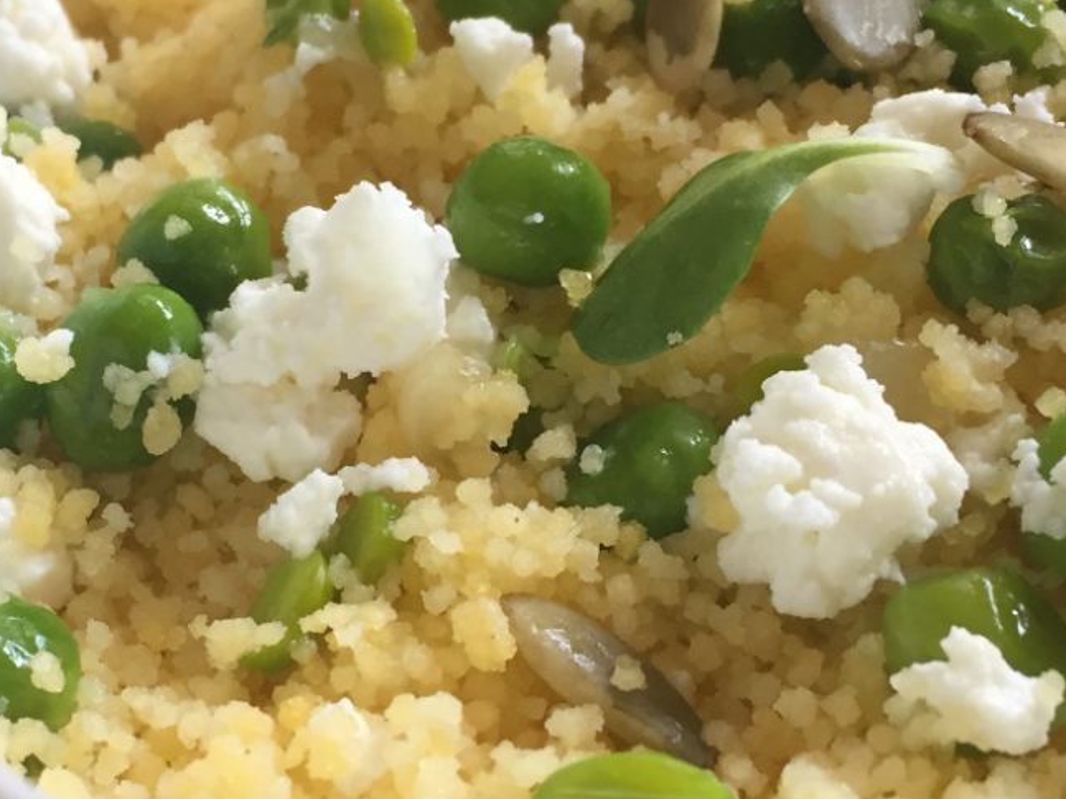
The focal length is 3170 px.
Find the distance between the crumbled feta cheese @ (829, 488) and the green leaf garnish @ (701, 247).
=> 1.4 cm.
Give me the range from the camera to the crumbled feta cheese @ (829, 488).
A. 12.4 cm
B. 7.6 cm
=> A
